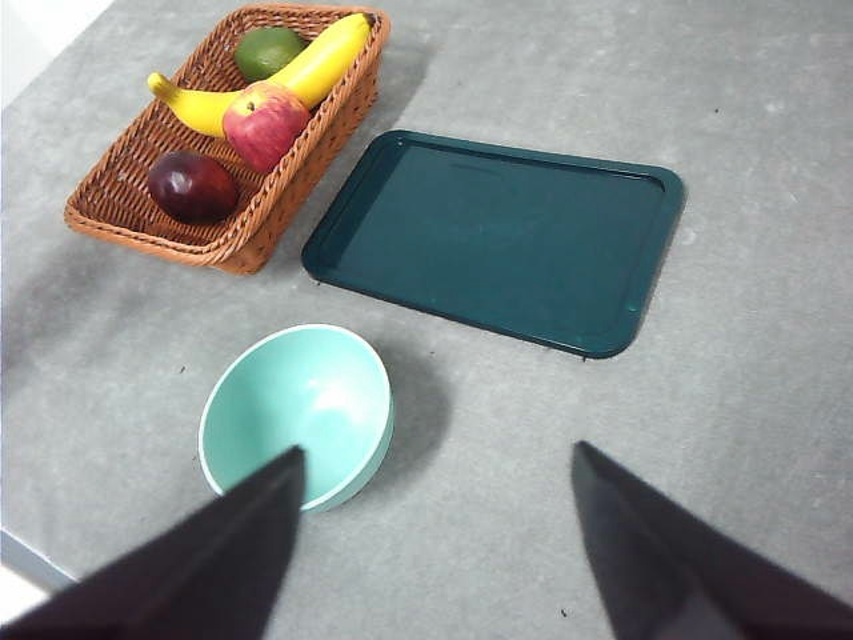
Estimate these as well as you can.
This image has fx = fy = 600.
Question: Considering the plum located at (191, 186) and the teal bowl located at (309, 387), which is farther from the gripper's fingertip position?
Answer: the plum

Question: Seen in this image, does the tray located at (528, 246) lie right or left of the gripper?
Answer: right

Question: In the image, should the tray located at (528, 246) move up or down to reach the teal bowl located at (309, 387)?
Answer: down

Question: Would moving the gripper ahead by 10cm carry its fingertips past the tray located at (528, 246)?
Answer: nope

